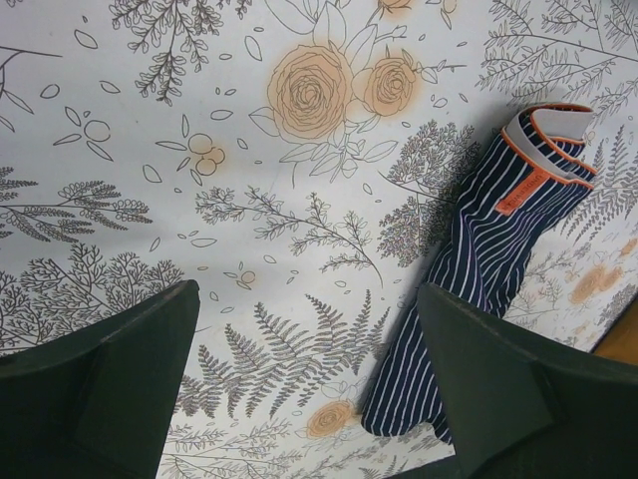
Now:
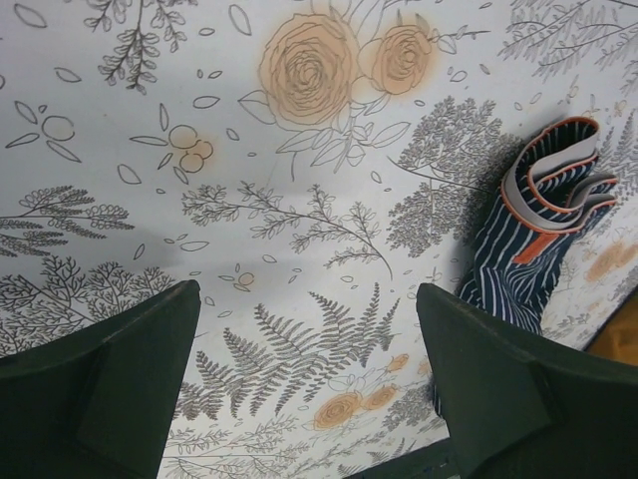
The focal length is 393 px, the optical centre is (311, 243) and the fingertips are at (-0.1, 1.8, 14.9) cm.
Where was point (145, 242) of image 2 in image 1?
[160, 236]
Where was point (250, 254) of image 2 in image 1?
[253, 254]
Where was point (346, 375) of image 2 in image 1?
[338, 382]
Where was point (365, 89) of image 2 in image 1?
[358, 110]
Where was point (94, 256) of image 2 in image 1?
[115, 246]
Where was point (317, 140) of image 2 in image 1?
[315, 152]
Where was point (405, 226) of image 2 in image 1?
[394, 236]
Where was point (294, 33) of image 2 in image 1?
[298, 60]
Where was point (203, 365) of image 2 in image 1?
[205, 360]
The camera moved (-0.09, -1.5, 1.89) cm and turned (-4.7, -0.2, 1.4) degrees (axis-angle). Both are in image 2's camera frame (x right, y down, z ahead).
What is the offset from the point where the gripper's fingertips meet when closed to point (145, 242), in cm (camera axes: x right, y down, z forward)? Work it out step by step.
In image 1: (160, 236)
Lens distortion: small
Corrected for the turn = (160, 236) rotated by (4.7, 0.2, -1.4) degrees = (160, 207)
Disparity in y = 207 - 242 = -35 px
Pixels from centre = 207 - 243 = -36 px
Depth = (focal length * move down - pixels from centre * move ahead) / disparity = (393 * (-1.5) - (-36) * 1.89) / (-35) = (-589.5 - (-68.04)) / (-35) = -521.46 / (-35) = 14.9 cm
Right of the camera = (x - centre x) * depth / focal length = (145 - 311) * 14.9 / 393 = -6.3 cm
Down from the camera = (y - centre y) * depth / focal length = (242 - 243) * 14.9 / 393 = 0.0 cm
Offset = (right, down, depth) - fingertips = (-6.3, 0.0, 14.9) - (-0.1, 1.8, 14.9) = (-6.2, -1.8, 0.0) cm
Between the fingers? no
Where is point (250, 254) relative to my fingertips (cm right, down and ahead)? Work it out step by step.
In image 1: (253, 254)
Lens distortion: small
Corrected for the turn = (253, 254) rotated by (4.7, 0.2, -1.4) degrees = (254, 223)
Disparity in y = 223 - 254 = -31 px
Pixels from centre = 223 - 243 = -20 px
Depth = (focal length * move down - pixels from centre * move ahead) / disparity = (393 * (-1.5) - (-20) * 1.89) / (-31) = (-589.5 - (-37.8)) / (-31) = -551.7 / (-31) = 17.8 cm
Right of the camera = (x - centre x) * depth / focal length = (250 - 311) * 17.8 / 393 = -2.8 cm
Down from the camera = (y - centre y) * depth / focal length = (254 - 243) * 17.8 / 393 = 0.5 cm
Offset = (right, down, depth) - fingertips = (-2.8, 0.5, 17.8) - (-0.1, 1.8, 14.9) = (-2.7, -1.3, 2.9) cm
Between the fingers? no
